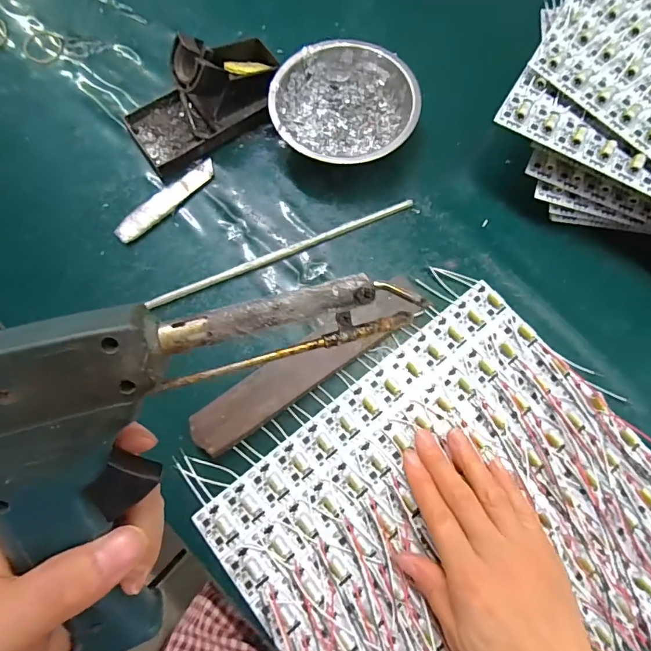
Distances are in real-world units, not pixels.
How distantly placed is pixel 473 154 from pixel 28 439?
1.313 feet

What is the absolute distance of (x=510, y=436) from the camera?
1.034 feet

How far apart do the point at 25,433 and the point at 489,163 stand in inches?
15.82

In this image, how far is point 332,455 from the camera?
317 mm

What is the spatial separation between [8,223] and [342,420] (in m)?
0.318

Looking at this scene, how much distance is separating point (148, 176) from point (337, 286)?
0.302 m

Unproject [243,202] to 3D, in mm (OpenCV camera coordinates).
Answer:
(-72, -108, 378)

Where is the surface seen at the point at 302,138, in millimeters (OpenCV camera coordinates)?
(-20, -167, 382)

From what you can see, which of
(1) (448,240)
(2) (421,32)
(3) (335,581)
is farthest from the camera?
(2) (421,32)

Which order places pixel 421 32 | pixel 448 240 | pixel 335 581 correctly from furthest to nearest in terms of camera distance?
pixel 421 32 > pixel 448 240 > pixel 335 581

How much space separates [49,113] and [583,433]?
0.541 m

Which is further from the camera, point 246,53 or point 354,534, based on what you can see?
point 246,53

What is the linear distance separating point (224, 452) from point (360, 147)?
0.284 m

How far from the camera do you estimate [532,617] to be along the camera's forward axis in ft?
0.801

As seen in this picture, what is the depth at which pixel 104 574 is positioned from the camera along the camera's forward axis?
0.517 feet

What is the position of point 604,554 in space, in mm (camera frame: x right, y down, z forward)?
(192, 158, 294)

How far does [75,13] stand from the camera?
1.446ft

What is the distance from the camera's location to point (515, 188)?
1.261 ft

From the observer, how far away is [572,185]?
345 mm

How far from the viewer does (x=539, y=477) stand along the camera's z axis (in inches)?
12.25

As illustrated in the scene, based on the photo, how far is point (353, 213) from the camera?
1.244ft

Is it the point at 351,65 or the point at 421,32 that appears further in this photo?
the point at 421,32

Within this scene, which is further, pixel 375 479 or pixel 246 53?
pixel 246 53
